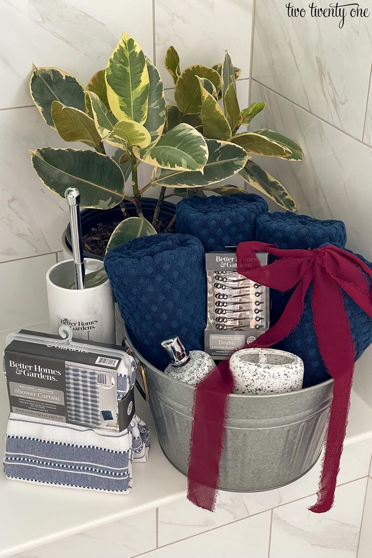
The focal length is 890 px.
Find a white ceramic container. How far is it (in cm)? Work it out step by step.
Pixel: (80, 303)
Edges: (53, 266), (111, 342)
Size in the image = √((111 − 53)² + (342 − 266)²) = 96 px
Physical size ≈ 17.0 cm
Distance = focal length × physical size ÷ size in the image = 890 × 17.0 ÷ 96 = 157.6 cm
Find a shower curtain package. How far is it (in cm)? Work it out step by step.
Pixel: (69, 381)
Edges: (4, 362), (133, 399)
Size in the image = √((133 − 4)² + (399 − 362)²) = 134 px
Physical size ≈ 22.3 cm
Distance = focal length × physical size ÷ size in the image = 890 × 22.3 ÷ 134 = 148.1 cm
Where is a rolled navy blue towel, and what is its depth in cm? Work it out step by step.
Pixel: (160, 291)
Edges: (152, 235), (168, 363)
Size in the image = √((168 − 152)² + (363 − 235)²) = 129 px
Physical size ≈ 21.4 cm
Distance = focal length × physical size ÷ size in the image = 890 × 21.4 ÷ 129 = 147.6 cm
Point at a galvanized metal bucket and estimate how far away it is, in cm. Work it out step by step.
Pixel: (249, 430)
Edges: (152, 410), (321, 447)
Size in the image = √((321 − 152)² + (447 − 410)²) = 173 px
Physical size ≈ 28.6 cm
Distance = focal length × physical size ÷ size in the image = 890 × 28.6 ÷ 173 = 147.1 cm
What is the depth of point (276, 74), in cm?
180.4
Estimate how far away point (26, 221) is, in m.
1.870
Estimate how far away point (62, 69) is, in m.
1.760
